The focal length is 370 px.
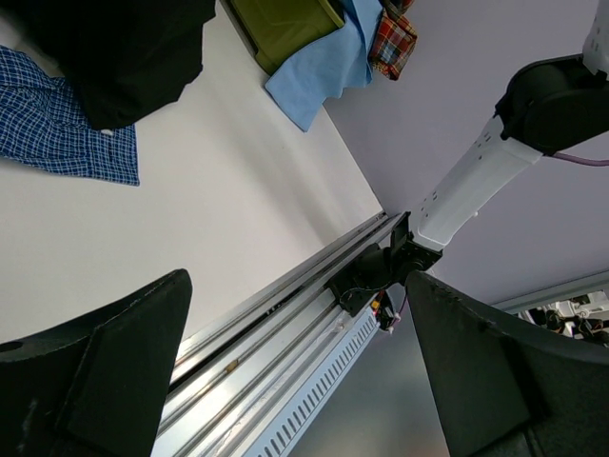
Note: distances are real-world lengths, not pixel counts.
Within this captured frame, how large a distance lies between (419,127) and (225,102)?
45.2cm

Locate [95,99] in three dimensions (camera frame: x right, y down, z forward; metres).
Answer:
(-0.218, -0.138, 0.381)

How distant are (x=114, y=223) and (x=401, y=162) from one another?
26.36 inches

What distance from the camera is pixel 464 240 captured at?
0.853 metres

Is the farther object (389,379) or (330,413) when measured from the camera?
(389,379)

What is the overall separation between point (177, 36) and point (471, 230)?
70.9 cm

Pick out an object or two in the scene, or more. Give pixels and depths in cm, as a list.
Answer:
- olive container (285, 21): 65.4 cm

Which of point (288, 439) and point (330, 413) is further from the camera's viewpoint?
point (330, 413)

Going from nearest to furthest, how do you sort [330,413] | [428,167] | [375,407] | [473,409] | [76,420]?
[76,420], [473,409], [330,413], [375,407], [428,167]

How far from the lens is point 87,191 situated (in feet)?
1.183

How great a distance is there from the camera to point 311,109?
0.743 m

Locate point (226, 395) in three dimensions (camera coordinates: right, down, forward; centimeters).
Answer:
(-8.1, 16.8, 37.9)

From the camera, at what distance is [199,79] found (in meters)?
0.559

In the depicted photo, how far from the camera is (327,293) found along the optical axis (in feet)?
1.875

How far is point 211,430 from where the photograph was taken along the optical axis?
35.2 cm

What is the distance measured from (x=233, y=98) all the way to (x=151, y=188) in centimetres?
26.1

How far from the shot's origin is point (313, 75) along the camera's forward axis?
71.2 centimetres

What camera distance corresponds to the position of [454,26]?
2.400 feet
